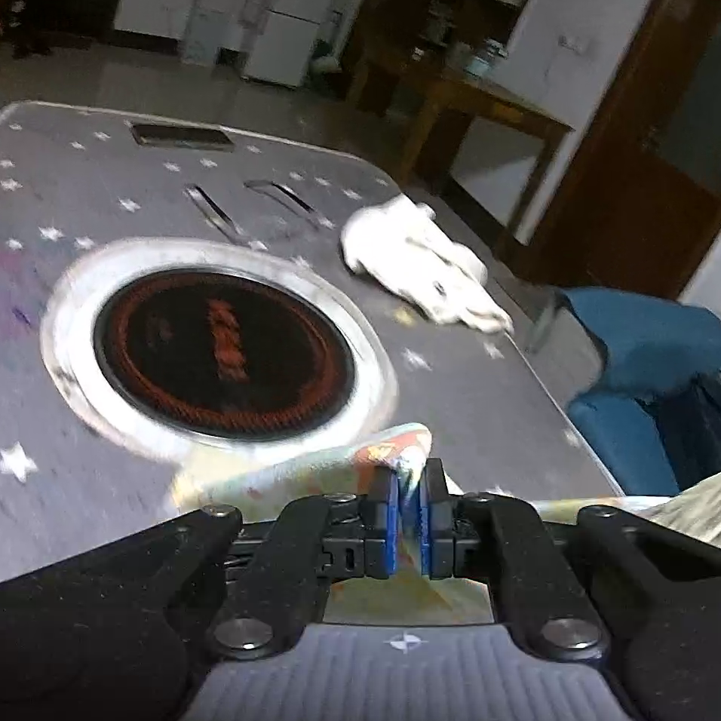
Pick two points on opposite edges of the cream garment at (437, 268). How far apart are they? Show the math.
Real span ~ 24.0 cm
Edges: (351, 215), (505, 311)
Apparent span = sqrt((505 - 351)**2 + (311 - 215)**2) = 181 px
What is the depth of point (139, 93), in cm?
298.2
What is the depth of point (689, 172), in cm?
216.0
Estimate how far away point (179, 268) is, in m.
0.535
